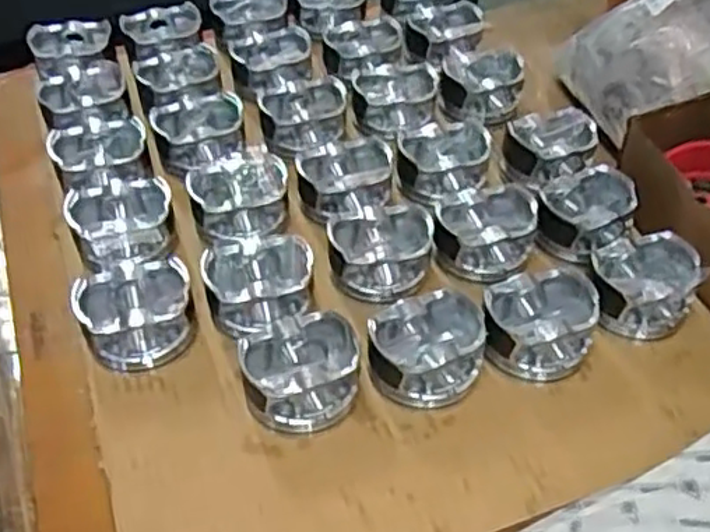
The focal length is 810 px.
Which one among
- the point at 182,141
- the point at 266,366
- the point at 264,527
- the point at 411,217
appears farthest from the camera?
the point at 182,141

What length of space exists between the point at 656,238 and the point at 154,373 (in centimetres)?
39.9

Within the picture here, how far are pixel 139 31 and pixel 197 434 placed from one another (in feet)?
1.555

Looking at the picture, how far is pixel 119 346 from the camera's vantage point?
580 mm

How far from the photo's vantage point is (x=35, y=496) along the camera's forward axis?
53.4cm

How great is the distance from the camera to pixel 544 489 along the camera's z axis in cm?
53.9

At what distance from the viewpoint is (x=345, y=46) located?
82.4 centimetres

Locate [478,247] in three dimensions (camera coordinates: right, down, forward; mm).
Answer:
(98, -14, 637)

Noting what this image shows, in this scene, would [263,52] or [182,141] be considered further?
[263,52]

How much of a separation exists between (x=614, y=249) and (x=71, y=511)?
43.3 cm

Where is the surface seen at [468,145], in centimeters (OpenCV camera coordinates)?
(10.3, -10.9, 72.6)

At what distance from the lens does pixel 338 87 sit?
752 mm

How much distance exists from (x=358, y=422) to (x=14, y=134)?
1.552 ft

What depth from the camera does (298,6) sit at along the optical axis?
87.5 centimetres

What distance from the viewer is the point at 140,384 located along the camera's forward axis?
0.581 metres

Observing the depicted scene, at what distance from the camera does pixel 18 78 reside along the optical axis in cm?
82.0

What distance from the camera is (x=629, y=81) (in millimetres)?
764

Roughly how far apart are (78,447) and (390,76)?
1.476 feet

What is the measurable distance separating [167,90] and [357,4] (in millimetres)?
242

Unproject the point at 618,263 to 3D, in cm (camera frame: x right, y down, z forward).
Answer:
(20.4, -0.2, 62.4)

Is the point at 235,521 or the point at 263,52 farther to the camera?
the point at 263,52

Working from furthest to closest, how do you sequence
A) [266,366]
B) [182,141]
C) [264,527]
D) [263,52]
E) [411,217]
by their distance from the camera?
[263,52], [182,141], [411,217], [266,366], [264,527]

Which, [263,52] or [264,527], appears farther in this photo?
[263,52]
